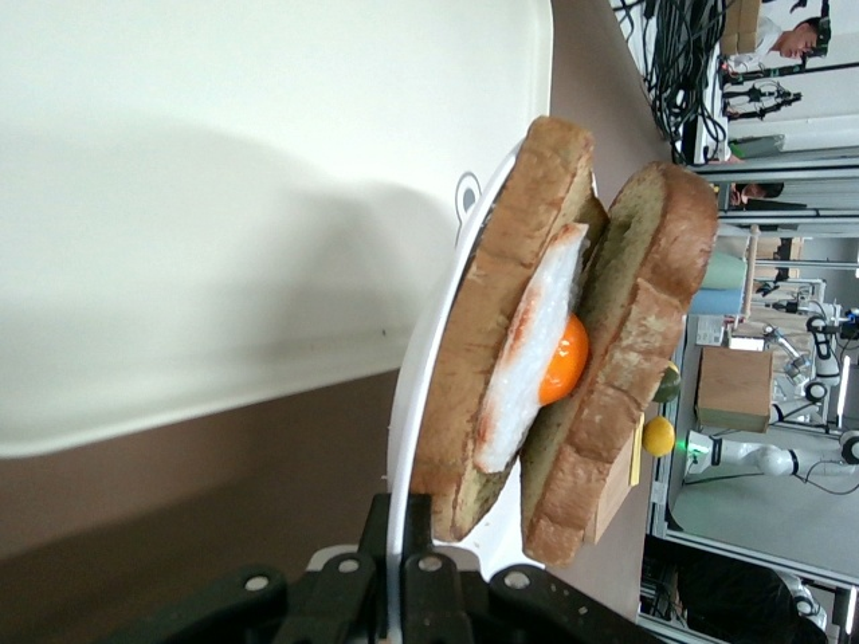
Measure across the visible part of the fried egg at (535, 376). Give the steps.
True size ≈ 7.9 cm
Edge pixels: (502, 470), (585, 238)
Size in pixels = √((585 - 502)² + (470 - 238)²) = 246 px
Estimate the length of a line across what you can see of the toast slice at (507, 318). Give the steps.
True size ≈ 11.3 cm
Edge pixels: (432, 514), (581, 129)
Size in pixels = √((581 - 432)² + (514 - 129)²) = 413 px
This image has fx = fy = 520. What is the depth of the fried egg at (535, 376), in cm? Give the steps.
Depth = focal length · true size / size in pixels = 520 · 7.9 / 246 = 16.7 cm
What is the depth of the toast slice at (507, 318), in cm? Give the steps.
Depth = focal length · true size / size in pixels = 520 · 11.3 / 413 = 14.2 cm
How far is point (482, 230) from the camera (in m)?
0.142
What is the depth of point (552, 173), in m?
0.136
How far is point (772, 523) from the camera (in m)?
2.178
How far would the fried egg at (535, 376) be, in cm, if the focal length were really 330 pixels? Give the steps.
Depth = focal length · true size / size in pixels = 330 · 7.9 / 246 = 10.6 cm
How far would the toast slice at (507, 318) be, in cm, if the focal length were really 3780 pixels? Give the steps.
Depth = focal length · true size / size in pixels = 3780 · 11.3 / 413 = 103.4 cm
